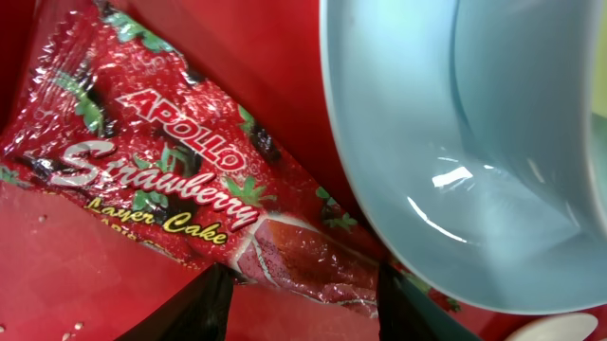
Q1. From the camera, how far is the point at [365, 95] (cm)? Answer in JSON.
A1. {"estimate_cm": 8.6}

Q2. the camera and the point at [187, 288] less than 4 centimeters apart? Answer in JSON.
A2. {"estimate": false}

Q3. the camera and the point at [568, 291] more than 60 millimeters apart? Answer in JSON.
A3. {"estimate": true}

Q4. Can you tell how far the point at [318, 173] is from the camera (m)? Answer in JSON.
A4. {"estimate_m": 0.098}

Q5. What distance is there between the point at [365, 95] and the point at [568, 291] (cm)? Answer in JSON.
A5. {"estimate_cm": 10.2}

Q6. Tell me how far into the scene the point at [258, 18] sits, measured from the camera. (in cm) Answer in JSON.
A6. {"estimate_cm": 8.2}

